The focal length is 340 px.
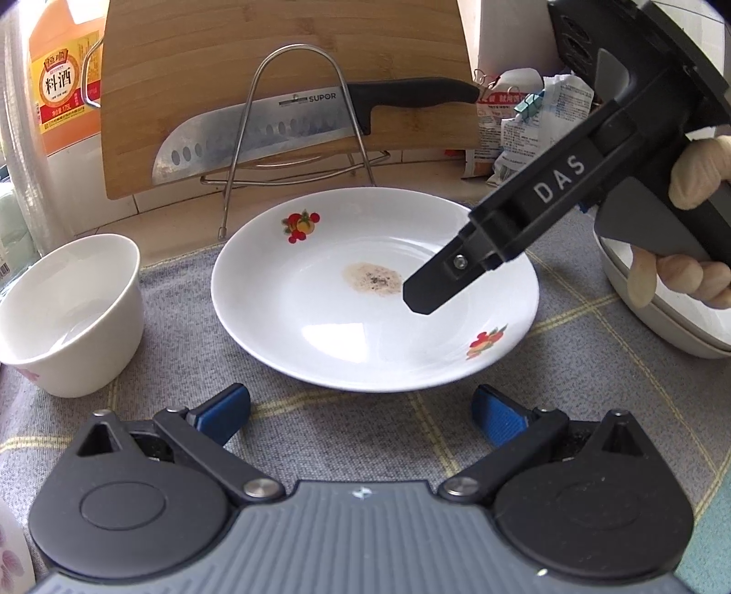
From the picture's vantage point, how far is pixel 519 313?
15.7 cm

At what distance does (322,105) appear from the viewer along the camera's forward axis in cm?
24.1

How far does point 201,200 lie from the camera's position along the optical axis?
0.329 metres

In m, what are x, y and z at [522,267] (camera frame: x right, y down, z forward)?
(0.093, -0.022, 0.182)

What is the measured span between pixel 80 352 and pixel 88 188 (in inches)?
11.09

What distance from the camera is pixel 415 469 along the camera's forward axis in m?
0.127

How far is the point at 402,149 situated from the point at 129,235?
280mm

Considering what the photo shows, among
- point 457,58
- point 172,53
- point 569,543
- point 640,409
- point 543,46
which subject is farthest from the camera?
point 543,46

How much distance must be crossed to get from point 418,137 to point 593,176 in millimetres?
238

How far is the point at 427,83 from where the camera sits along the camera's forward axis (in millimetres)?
249

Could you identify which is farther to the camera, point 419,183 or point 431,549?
point 419,183

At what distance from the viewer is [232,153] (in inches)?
9.40

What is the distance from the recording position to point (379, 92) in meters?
0.244

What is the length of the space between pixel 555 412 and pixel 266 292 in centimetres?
16.2

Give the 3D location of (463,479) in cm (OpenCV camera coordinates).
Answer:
(2.1, 3.6, 6.2)

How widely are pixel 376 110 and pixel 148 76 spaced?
203mm

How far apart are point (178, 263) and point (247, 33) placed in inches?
8.07

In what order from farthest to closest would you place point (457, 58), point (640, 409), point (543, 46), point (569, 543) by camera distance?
point (543, 46) > point (457, 58) > point (640, 409) > point (569, 543)

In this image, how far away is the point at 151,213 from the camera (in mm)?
314

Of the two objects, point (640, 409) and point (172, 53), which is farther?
point (172, 53)

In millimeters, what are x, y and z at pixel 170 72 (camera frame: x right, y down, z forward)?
(-158, -193, 199)

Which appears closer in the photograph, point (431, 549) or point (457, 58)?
point (431, 549)

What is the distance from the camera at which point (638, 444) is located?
60 mm
